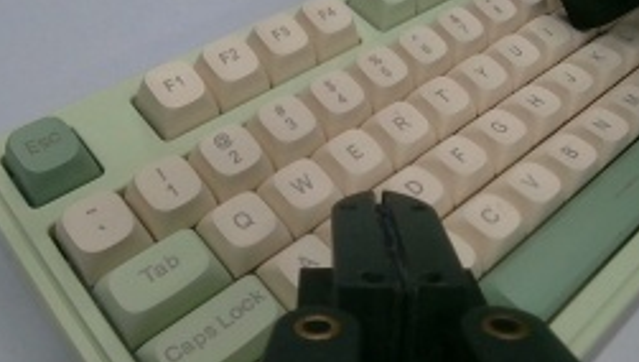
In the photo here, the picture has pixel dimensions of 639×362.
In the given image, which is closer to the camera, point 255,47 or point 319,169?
point 319,169

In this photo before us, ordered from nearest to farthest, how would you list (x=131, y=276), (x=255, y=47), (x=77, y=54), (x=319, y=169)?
(x=131, y=276)
(x=319, y=169)
(x=255, y=47)
(x=77, y=54)

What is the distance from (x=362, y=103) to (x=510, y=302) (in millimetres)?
70

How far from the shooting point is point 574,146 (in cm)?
16.5

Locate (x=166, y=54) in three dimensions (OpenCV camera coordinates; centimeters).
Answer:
(-6.1, -5.0, 22.2)

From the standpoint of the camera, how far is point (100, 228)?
129 millimetres

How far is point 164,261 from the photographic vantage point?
12.8 cm

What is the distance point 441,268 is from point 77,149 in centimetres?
10.2

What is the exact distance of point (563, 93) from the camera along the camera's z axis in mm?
180

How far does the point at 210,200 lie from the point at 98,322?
39 mm

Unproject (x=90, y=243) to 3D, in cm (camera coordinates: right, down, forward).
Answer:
(-5.3, 1.4, 12.6)

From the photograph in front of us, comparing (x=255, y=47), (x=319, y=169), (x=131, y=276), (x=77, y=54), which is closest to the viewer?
(x=131, y=276)

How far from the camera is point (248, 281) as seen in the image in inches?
5.07

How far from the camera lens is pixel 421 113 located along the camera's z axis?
0.17 m

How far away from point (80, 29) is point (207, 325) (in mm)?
161

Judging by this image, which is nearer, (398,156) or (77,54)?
(398,156)

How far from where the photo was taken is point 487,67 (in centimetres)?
18.2

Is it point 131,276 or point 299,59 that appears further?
point 299,59

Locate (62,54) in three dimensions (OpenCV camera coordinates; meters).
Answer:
(-0.101, -0.049, 0.219)

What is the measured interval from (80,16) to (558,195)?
199mm

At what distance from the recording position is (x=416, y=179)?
0.498ft

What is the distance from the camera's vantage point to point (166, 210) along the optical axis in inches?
5.29

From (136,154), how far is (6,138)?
34 millimetres
